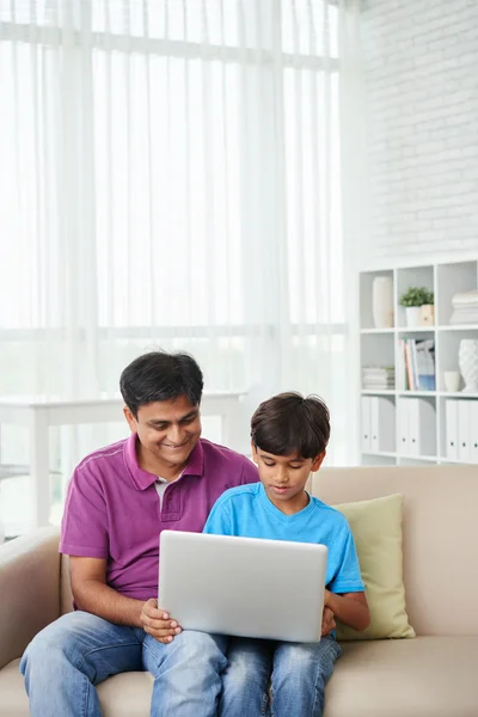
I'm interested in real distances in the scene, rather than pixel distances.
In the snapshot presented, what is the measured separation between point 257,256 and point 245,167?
0.52m

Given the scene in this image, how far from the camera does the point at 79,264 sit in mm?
6148

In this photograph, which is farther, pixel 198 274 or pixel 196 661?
pixel 198 274

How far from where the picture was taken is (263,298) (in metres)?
6.67

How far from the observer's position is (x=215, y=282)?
21.5 ft

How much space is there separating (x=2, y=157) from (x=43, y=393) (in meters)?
1.28

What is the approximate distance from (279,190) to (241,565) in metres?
4.75

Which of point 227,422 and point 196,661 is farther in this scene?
point 227,422

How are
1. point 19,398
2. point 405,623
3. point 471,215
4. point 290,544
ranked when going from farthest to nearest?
point 471,215
point 19,398
point 405,623
point 290,544

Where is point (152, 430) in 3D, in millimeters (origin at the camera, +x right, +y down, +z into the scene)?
(-192, 160, 2498)

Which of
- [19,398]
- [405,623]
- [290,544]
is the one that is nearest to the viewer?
[290,544]

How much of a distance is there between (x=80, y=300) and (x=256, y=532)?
388cm

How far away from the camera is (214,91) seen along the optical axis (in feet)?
21.4

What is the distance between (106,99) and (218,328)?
1.43 meters

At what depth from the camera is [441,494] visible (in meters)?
2.79

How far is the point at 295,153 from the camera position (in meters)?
6.78

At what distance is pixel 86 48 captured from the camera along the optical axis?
6.11 m

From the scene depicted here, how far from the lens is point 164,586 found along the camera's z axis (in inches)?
88.7

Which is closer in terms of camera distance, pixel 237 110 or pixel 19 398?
pixel 19 398

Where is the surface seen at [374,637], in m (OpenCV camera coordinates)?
(0.31, 0.65, 2.62)

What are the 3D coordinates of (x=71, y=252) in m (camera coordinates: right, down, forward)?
(-0.91, -0.57, 6.10)

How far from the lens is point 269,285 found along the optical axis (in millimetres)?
6699

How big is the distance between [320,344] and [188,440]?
441 cm
